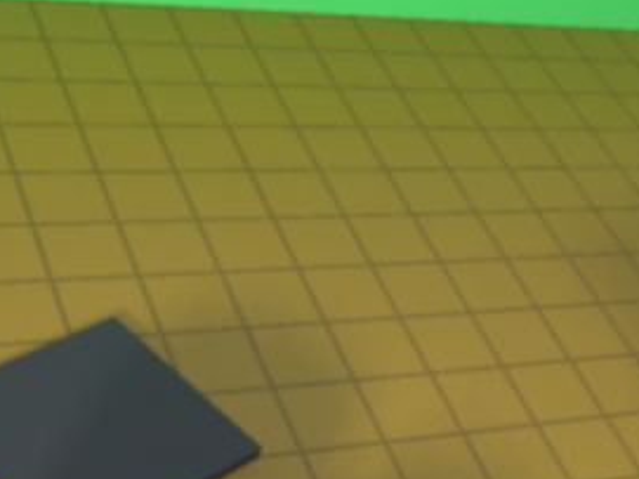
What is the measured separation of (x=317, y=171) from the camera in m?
0.784

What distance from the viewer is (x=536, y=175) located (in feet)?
2.730

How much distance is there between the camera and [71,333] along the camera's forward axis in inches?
24.97

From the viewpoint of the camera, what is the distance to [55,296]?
0.661 m

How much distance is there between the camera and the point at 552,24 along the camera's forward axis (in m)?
0.987

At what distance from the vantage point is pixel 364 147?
813 millimetres

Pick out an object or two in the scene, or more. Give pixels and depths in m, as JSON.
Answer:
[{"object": "tile", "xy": [93, 425], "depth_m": 0.595}]

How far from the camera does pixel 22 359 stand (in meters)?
0.616

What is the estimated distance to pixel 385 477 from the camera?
2.020 ft
